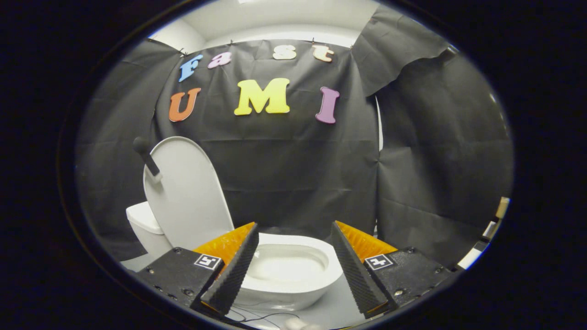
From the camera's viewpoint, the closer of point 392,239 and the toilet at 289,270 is the toilet at 289,270.
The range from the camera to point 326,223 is 108.4 cm.
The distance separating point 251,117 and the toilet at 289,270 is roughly 103.7 cm.
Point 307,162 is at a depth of 104.0 cm.
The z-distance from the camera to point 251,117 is 95.6 cm.
